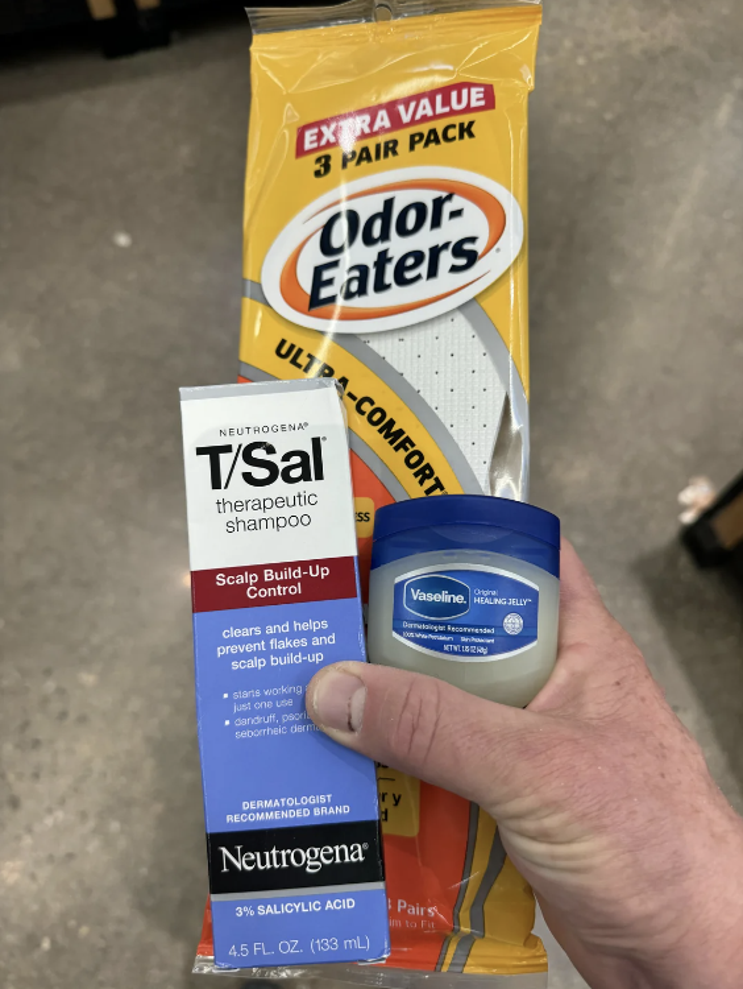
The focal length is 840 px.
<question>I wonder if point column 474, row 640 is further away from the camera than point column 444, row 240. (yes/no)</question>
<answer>no</answer>
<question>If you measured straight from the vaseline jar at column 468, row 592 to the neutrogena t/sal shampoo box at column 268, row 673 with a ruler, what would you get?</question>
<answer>approximately 6.4 cm</answer>
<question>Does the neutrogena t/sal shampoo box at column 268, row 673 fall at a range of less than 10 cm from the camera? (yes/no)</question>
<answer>no</answer>
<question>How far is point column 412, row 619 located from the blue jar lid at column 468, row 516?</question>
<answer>approximately 3.5 cm</answer>
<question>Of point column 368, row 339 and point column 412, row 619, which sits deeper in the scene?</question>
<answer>point column 368, row 339</answer>
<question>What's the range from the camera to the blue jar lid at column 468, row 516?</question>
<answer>approximately 25.2 cm</answer>
